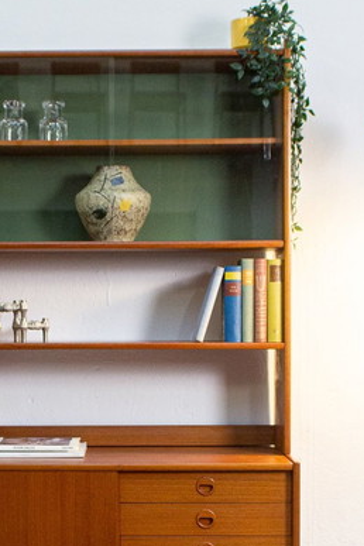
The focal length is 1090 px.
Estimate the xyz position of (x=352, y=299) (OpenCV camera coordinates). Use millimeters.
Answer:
(575, 93, 3747)

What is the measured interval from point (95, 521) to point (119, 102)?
133 centimetres

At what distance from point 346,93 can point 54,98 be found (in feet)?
3.25

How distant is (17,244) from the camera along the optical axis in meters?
3.48

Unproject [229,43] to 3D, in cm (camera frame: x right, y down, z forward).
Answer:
(16, -77, 375)

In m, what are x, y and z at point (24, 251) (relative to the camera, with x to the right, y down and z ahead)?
(-0.53, -0.07, 3.66)

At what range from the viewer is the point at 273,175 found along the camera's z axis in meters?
3.53

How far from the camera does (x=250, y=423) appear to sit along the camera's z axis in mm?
3695

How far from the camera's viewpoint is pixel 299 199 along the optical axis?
12.3ft

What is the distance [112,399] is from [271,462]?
0.67m

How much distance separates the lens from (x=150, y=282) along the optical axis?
371 centimetres

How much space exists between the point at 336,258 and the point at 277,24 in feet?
2.62

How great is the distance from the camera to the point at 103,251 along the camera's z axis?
12.1ft

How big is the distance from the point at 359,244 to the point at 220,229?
51cm

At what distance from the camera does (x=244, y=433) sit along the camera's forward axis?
3.67m

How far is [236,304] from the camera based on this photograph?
11.4ft

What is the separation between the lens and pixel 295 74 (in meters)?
3.49

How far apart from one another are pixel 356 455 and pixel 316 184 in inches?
36.6
